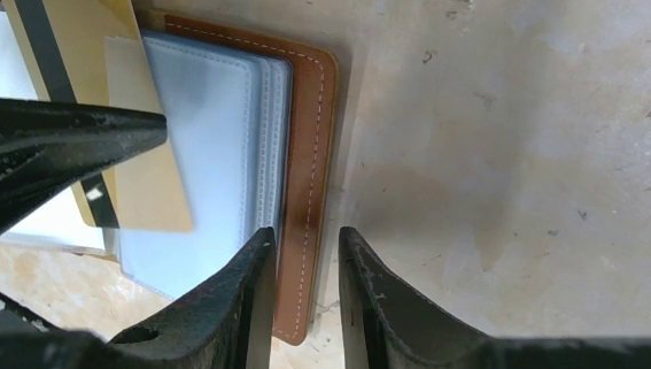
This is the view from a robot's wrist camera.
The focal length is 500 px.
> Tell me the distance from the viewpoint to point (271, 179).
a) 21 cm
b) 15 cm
b)
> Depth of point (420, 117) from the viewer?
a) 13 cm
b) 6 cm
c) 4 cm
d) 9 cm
a)
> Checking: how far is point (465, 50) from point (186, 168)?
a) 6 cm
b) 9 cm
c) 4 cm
b)
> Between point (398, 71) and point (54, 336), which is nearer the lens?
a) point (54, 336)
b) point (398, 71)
a)
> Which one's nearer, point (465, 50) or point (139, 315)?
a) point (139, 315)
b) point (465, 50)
b)
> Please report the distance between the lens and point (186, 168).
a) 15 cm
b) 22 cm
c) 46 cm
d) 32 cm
a)
